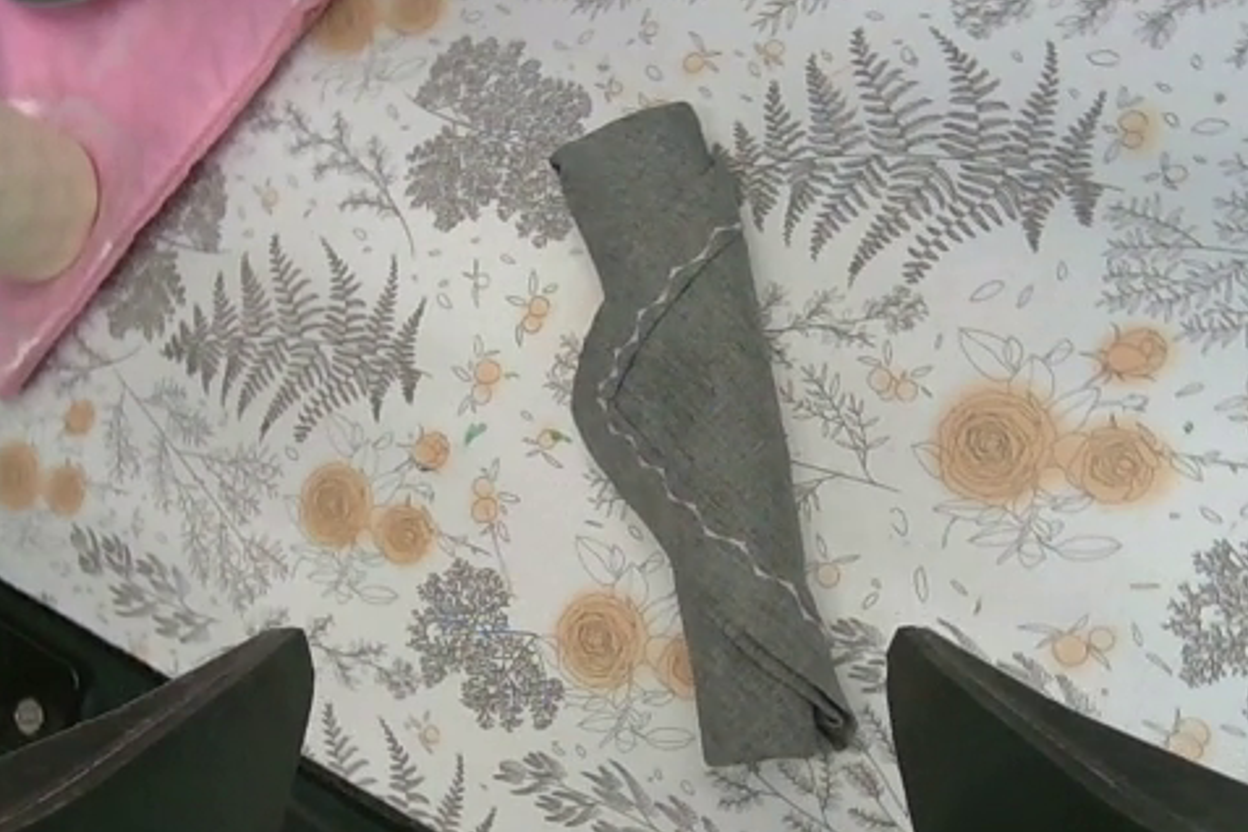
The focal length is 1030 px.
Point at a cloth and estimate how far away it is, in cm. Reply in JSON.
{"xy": [676, 404], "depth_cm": 38.8}
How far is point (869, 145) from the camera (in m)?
0.398
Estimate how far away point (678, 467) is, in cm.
38.5
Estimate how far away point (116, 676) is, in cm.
53.0
